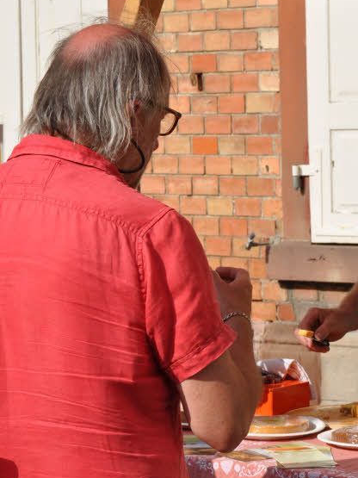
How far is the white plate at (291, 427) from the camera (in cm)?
588.9
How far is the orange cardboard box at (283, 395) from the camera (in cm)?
647.9
